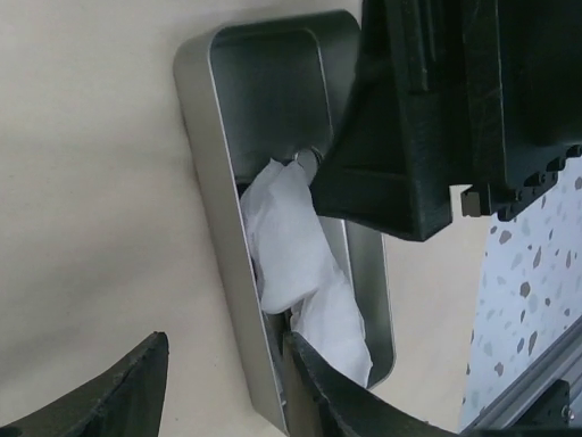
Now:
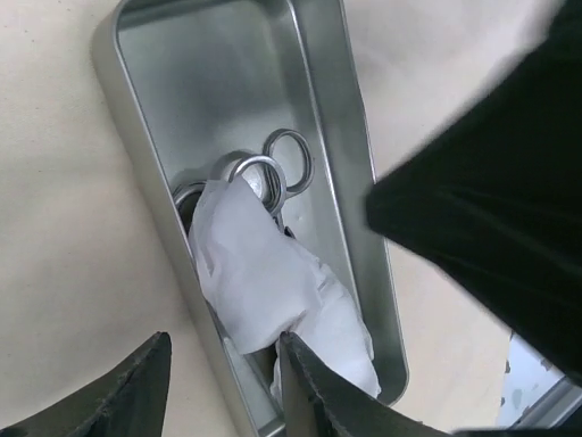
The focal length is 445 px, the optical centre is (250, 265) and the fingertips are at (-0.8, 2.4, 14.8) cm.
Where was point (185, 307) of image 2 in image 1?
[219, 281]
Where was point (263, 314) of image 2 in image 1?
[288, 280]
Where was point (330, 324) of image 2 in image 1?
[334, 304]
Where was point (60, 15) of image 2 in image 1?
[154, 36]
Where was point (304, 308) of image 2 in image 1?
[316, 286]
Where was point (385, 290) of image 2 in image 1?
[378, 281]
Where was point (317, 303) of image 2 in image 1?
[329, 280]
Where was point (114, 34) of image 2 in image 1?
[208, 51]
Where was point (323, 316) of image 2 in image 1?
[330, 296]
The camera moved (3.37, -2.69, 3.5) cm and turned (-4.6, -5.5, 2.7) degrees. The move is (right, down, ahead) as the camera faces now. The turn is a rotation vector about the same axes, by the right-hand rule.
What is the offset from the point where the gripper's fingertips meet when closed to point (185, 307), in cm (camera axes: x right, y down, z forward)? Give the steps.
Match in image 1: (219, 281)
Lens distortion: small
Corrected for the turn = (219, 281) rotated by (4.6, 5.5, -2.7) degrees = (262, 246)
Parallax in x = 262 - 185 = 77 px
Pixels from centre = 262 - 250 = 12 px
Depth = (focal length * move right - pixels from centre * move ahead) / parallax = (445 * 3.37 - 12 * 3.5) / 77 = (1499.65 - 42) / 77 = 1457.65 / 77 = 18.9 cm
Right of the camera = (x - centre x) * depth / focal length = (185 - 250) * 18.9 / 445 = -2.8 cm
Down from the camera = (y - centre y) * depth / focal length = (307 - 265) * 18.9 / 445 = 1.8 cm
From the fingertips = (right, down, depth) - fingertips = (-2.8, 1.8, 18.9) - (-0.8, 2.4, 14.8) = (-2.0, -0.6, 4.1) cm
Would the fingertips close on that exact spot? no
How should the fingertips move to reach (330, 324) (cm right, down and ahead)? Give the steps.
Match in image 1: (334, 304)
Lens distortion: small
Corrected for the turn = (334, 304) rotated by (4.6, 5.5, -2.7) degrees = (380, 264)
Parallax in y = 264 - 324 = -60 px
Pixels from centre = 264 - 265 = -1 px
Depth = (focal length * move down - pixels from centre * move ahead) / parallax = (445 * (-2.69) - (-1) * 3.5) / (-60) = (-1197.05 - (-3.5)) / (-60) = -1193.55 / (-60) = 19.9 cm
Right of the camera = (x - centre x) * depth / focal length = (330 - 250) * 19.9 / 445 = 3.6 cm
Down from the camera = (y - centre y) * depth / focal length = (324 - 265) * 19.9 / 445 = 2.6 cm
From the fingertips = (right, down, depth) - fingertips = (3.6, 2.6, 19.9) - (-0.8, 2.4, 14.8) = (4.4, 0.2, 5.1) cm
Would the fingertips close on that exact spot? no
